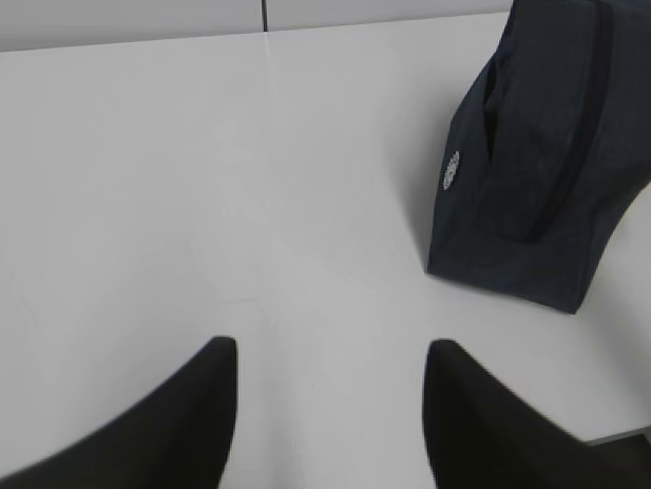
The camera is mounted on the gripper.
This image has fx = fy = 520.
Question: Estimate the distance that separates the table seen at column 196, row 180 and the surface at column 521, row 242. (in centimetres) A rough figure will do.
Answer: Roughly 30 cm.

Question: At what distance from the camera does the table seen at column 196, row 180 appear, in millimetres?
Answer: Roughly 493 mm.

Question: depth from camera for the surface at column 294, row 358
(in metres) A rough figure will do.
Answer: Roughly 0.38 m.

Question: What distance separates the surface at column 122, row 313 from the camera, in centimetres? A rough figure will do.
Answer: Roughly 40 cm.

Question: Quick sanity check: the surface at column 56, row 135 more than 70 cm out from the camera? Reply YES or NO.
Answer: NO.

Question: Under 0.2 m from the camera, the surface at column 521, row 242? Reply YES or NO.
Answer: NO.

